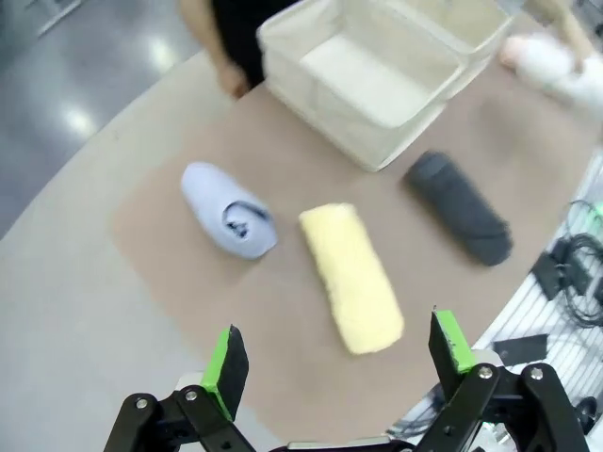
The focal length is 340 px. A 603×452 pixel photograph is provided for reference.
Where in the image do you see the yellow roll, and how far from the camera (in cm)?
[350, 276], 45.5 cm

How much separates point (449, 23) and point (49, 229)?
1.91 metres

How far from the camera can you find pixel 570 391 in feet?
1.89

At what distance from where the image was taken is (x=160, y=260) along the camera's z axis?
0.54m

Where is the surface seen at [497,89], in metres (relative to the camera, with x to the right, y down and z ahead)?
(0.422, -0.298, 0.600)

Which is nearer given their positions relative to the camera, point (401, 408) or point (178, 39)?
point (401, 408)

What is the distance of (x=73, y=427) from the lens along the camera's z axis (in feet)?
4.05

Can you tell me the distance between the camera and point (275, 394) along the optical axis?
48.8 centimetres

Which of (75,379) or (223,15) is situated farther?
(75,379)

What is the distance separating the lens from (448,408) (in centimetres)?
7.9

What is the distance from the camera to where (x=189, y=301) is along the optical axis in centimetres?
52.4

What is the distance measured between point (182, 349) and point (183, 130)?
1.02 metres

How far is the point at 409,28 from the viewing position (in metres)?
0.49

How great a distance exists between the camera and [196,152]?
0.58 meters

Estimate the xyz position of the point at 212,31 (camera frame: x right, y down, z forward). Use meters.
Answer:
(-0.202, -0.461, 0.685)

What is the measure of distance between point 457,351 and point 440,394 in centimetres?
59.5

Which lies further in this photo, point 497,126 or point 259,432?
point 259,432

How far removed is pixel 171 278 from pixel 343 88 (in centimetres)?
45.6
